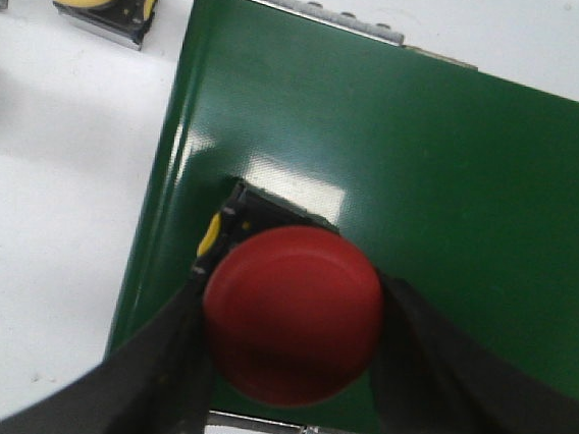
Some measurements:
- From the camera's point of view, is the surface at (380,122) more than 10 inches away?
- No.
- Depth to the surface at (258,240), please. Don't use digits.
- Four inches.
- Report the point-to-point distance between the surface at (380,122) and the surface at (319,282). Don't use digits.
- Four inches.
